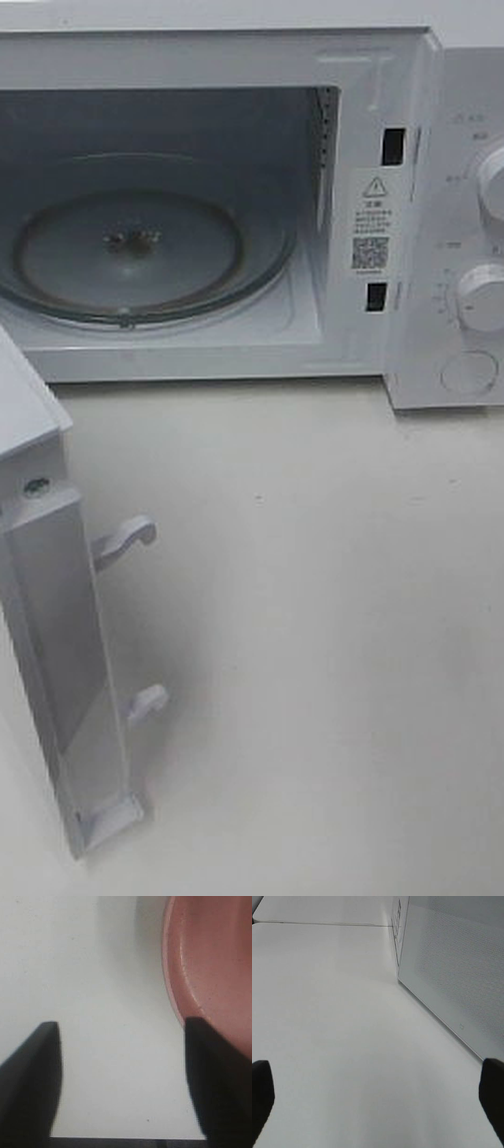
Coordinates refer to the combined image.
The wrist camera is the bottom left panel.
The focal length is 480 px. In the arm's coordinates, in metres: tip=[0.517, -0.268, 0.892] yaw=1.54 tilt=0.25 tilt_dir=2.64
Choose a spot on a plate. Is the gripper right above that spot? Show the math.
Plate: pixel (228, 928)
Where the gripper would land: (84, 972)
Gap right in the image ≈ 0.077 m
Gap up in the image ≈ 0.024 m
Image right, in the arm's axes = (cos(yaw), sin(yaw)) = (cos(1.54), sin(1.54)) = (0.031, 1.000)
Image up, in the arm's axes = (-sin(yaw), cos(yaw)) = (-1.000, 0.031)
Move = gap right · image right + gap up · image up = 0.077 · (0.031, 1.000) + 0.024 · (-1.000, 0.031) = (-0.022, 0.078) m
New position = tip + move = (0.517, -0.268) + (-0.022, 0.078) = (0.495, -0.190) m
Distance to move = √((-0.022)² + 0.078²) = 0.081 m
Lined up (within 0.02 m)? 0.081 ≥ 0.02, so no
